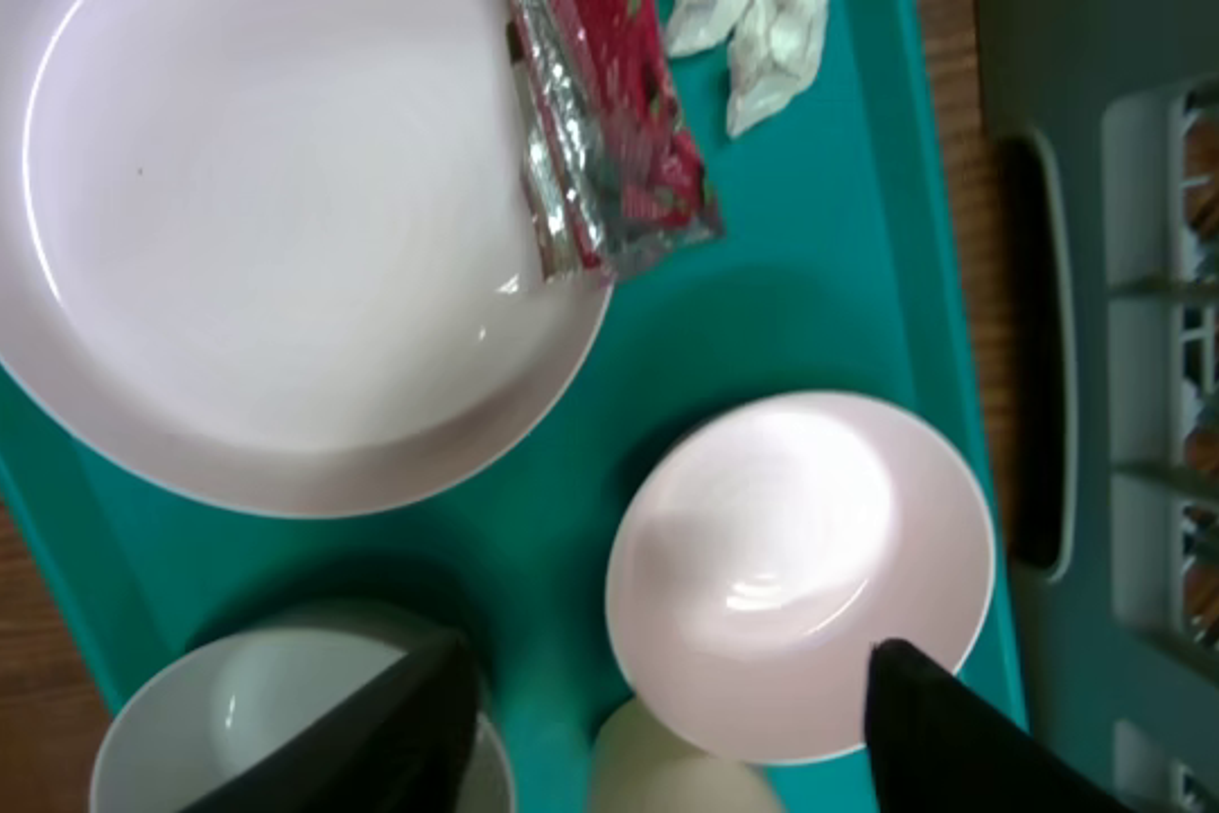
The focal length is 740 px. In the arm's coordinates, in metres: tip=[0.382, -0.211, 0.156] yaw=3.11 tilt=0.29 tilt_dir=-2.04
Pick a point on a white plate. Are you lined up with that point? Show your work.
White plate: at (804, 543)
Going straight down, the gripper lands at: (614, 419)
Error right in the picture ≈ 0.068 m
Error up in the picture ≈ -0.047 m
Picture right, in the arm's axes = (cos(yaw), sin(yaw)) = (cos(3.11), sin(3.11)) = (-1.000, 0.032)
Picture up, in the arm's axes = (-sin(yaw), cos(yaw)) = (-0.032, -1.000)
Move = error right · picture right + error up · picture up = 0.068 · (-1.000, 0.032) + (-0.047) · (-0.032, -1.000) = (-0.066, 0.049) m
Goal = tip + move = (0.382, -0.211) + (-0.066, 0.049) = (0.316, -0.162) m
Distance to move = √((-0.066)² + 0.049²) = 0.082 m
Lined up (within 0.02 m)? 0.082 ≥ 0.02, so no
